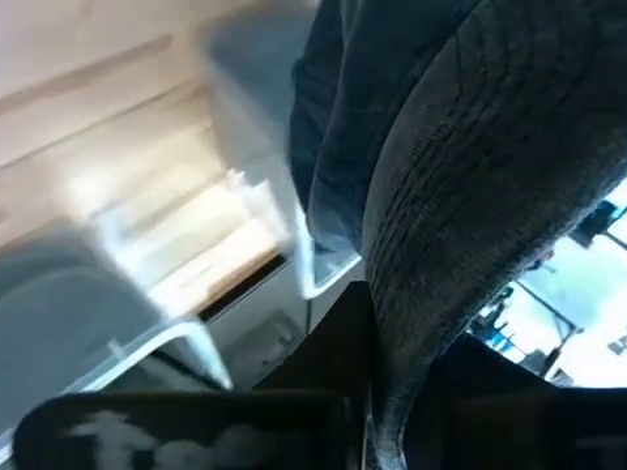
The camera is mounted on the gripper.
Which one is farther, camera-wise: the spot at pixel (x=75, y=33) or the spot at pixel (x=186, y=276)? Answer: spot at pixel (x=186, y=276)
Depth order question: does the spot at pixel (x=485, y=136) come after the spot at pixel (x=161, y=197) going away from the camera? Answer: no
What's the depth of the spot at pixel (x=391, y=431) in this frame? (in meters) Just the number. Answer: 0.078
